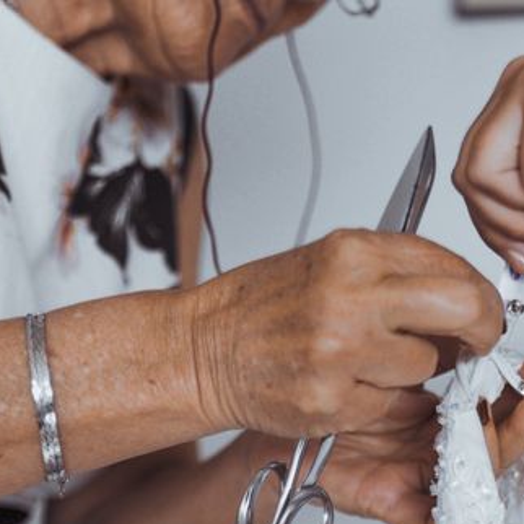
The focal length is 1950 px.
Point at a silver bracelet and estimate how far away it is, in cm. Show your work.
Position in the image: (44, 402)
Edge pixels: (31, 314), (59, 495)
Size in pixels = √((59 − 31)² + (495 − 314)²) = 183 px
Real size ≈ 6.7 cm
Distance = focal length × real size ÷ size in pixels = 1950 × 6.7 ÷ 183 = 71.4 cm
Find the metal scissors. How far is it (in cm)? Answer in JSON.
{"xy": [288, 475], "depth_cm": 73.5}
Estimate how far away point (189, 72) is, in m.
0.927
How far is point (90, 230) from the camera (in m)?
0.930
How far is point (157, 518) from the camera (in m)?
0.969
